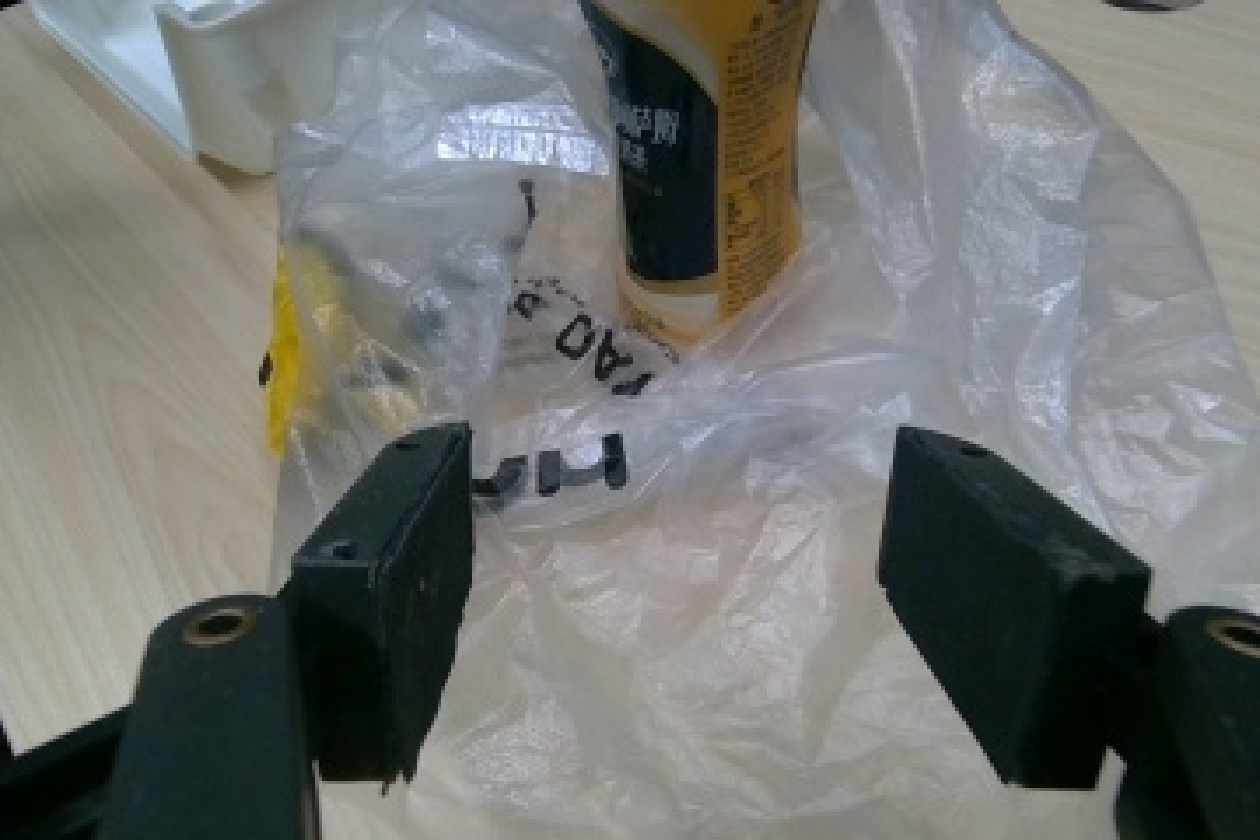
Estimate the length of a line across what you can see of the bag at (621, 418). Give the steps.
True size ~ 24.7 cm
Opposite edges: (274, 418), (1258, 418)
Apparent size = 1258 - 274 = 984 px
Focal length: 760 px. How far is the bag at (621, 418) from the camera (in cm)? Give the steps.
Depth = focal length * true size / apparent size = 760 * 24.7 / 984 = 19.1 cm
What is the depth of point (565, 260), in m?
0.26
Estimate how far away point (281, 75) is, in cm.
28.5
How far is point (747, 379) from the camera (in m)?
0.21
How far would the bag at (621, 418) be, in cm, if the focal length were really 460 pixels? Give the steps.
Depth = focal length * true size / apparent size = 460 * 24.7 / 984 = 11.5 cm
